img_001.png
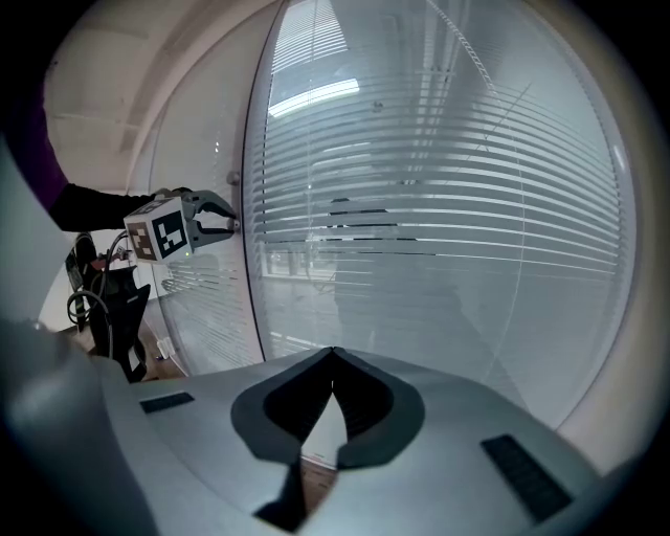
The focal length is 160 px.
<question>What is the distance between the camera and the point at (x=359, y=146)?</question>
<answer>~223 mm</answer>
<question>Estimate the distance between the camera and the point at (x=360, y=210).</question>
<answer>~243 mm</answer>
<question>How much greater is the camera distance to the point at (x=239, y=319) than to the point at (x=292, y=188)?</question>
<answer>~104 mm</answer>
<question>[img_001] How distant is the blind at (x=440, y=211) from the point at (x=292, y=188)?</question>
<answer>~255 mm</answer>
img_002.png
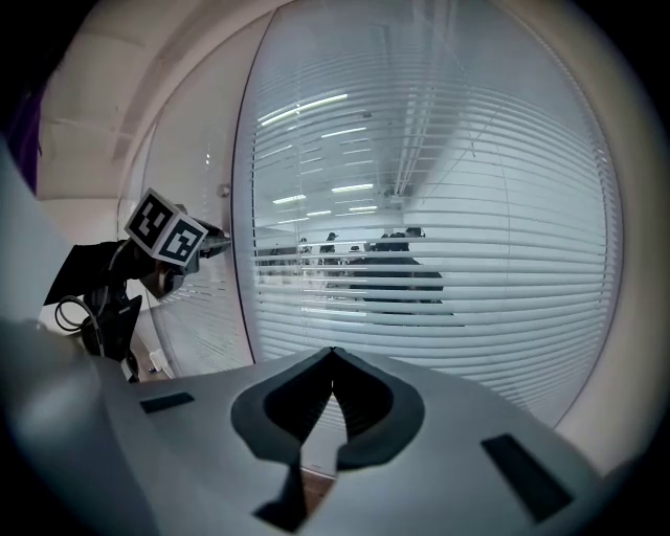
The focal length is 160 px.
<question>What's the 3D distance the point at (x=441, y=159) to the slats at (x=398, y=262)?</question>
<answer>~186 mm</answer>
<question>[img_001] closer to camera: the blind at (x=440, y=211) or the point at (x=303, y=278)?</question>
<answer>The blind at (x=440, y=211)</answer>
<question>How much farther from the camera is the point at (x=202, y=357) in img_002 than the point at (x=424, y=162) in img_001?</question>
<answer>264 mm</answer>
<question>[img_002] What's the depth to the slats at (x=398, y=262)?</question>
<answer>~237 mm</answer>
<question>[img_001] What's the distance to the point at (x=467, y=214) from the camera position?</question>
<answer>~188 mm</answer>
